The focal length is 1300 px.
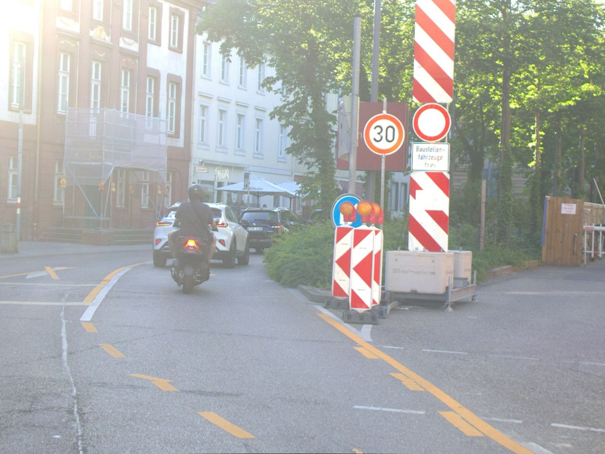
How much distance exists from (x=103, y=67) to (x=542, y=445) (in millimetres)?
44296

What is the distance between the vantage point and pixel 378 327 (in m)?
15.4

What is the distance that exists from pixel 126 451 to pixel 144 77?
4748cm

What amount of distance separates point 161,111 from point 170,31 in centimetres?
350

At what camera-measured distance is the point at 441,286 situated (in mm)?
19096

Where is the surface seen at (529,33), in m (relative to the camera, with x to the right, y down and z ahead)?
(6.28, -5.32, 35.87)

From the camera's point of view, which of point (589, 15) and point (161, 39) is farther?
point (161, 39)

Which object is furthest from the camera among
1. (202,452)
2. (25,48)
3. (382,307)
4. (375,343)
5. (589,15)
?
(25,48)

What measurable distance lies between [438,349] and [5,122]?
33312 millimetres

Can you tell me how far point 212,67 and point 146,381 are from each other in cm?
5233

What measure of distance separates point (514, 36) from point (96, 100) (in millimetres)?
20493

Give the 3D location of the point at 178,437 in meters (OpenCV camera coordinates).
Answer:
(-0.75, 1.26, 7.82)

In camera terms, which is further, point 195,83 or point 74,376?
point 195,83

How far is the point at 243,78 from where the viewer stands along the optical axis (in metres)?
65.2

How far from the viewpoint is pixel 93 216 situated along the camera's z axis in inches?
1954

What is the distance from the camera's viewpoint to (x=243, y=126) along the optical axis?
215 ft

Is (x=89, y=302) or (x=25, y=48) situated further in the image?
(x=25, y=48)

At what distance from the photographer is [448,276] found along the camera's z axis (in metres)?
19.1

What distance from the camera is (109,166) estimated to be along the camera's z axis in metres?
47.6

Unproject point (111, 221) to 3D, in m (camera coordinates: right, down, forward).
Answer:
(-7.65, -0.23, 51.74)

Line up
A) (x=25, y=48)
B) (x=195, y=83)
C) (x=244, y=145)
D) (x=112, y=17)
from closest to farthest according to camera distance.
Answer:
(x=25, y=48)
(x=112, y=17)
(x=195, y=83)
(x=244, y=145)

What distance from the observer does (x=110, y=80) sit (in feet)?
169

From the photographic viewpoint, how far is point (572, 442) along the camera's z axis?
8.33 m
